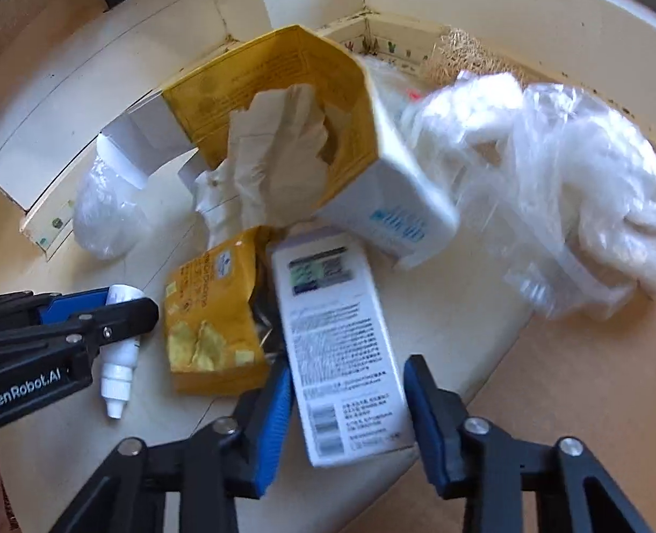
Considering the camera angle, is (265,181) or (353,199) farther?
(265,181)

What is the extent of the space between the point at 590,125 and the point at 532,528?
0.538ft

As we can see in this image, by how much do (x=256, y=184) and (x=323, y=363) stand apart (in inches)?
3.82

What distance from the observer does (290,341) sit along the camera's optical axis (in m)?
0.115

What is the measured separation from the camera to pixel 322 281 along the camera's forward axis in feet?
0.406

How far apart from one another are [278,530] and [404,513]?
0.188 feet

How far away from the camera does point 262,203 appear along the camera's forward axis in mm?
162

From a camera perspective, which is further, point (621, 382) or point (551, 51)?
point (551, 51)

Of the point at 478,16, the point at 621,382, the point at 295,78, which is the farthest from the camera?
the point at 478,16

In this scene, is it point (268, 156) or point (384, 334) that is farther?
point (268, 156)

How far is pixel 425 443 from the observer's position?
8.1 centimetres

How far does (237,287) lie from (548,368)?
138 mm

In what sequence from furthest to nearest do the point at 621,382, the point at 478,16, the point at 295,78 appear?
the point at 478,16 > the point at 295,78 > the point at 621,382

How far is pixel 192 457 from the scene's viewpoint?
64 millimetres

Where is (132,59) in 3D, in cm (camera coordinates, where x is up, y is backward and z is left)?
(18.6, -21.5, 18.0)

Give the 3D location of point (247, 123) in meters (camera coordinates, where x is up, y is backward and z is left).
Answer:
(0.072, -0.152, 0.041)

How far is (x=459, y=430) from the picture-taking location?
73 mm

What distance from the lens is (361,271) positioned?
0.402 feet

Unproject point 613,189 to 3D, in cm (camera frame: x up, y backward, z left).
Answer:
(3.1, -8.8, -10.8)

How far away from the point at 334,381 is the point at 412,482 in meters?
0.055

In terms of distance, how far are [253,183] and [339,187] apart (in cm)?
7.6

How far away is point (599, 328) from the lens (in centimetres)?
11.4

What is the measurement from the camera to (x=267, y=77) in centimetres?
14.6
